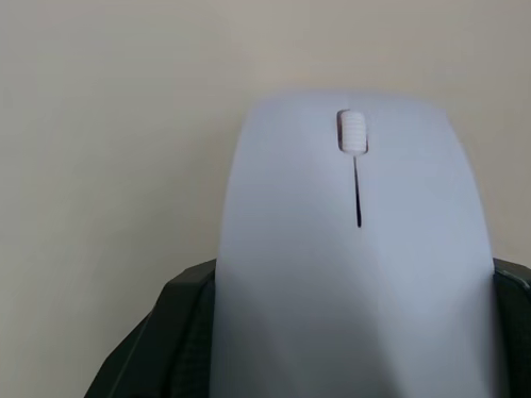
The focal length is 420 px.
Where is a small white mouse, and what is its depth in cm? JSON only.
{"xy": [358, 365], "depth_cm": 7.2}
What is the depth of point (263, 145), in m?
0.095
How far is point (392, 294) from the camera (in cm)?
7.6
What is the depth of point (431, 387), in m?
0.071
